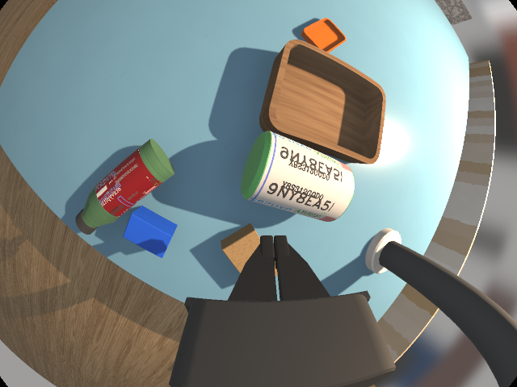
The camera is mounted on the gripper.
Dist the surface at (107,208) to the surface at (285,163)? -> 185 mm.
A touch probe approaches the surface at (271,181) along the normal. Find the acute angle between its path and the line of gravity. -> 19°.
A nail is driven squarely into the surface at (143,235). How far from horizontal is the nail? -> 90°.
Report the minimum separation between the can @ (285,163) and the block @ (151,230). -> 86 mm.
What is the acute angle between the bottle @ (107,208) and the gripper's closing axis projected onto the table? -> 32°.
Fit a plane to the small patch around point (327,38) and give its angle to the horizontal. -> 0°.
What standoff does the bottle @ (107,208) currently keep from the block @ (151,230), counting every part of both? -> 6 mm.
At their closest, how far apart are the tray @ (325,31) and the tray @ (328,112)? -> 23 mm.
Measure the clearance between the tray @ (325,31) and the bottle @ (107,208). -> 249 mm.
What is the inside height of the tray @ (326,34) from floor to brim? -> 8 mm.
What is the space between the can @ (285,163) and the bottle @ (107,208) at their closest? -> 74 mm.
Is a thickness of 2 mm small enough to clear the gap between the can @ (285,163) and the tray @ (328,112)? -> Yes.
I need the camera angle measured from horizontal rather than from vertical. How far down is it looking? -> 73°.
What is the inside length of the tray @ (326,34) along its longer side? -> 65 mm.
